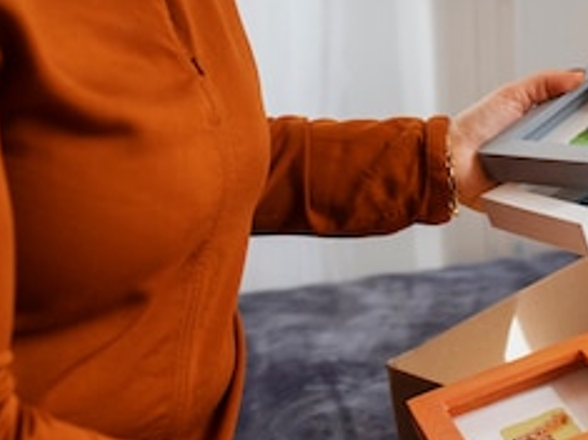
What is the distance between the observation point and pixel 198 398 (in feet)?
3.14

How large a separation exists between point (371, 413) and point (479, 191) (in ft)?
0.96

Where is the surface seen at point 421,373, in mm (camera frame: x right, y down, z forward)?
(97, 116, 1118)

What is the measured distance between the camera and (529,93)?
1180mm

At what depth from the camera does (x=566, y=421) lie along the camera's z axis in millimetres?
1003

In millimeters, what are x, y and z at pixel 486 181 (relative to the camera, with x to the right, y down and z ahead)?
(150, -30, 1144)

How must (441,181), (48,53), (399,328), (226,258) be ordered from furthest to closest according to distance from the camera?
(399,328)
(441,181)
(226,258)
(48,53)

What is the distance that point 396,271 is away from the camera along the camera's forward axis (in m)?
1.81

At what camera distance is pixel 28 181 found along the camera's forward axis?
80cm

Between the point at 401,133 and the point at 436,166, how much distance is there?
4 centimetres

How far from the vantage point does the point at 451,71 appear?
1759mm

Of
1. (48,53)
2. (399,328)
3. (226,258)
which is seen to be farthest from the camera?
(399,328)

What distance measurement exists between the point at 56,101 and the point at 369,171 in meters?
0.40

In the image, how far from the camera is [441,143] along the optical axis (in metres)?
1.14

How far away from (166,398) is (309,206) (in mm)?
270

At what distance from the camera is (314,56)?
5.60 ft

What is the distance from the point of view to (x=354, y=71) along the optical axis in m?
1.74

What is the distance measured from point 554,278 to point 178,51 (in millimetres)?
539

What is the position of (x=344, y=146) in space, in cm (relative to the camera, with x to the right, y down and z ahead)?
(4, -6, 115)

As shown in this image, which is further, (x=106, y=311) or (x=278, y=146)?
(x=278, y=146)

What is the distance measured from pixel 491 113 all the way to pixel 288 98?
0.56 metres

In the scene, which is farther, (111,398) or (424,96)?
(424,96)

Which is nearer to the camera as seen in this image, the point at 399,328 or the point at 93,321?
the point at 93,321
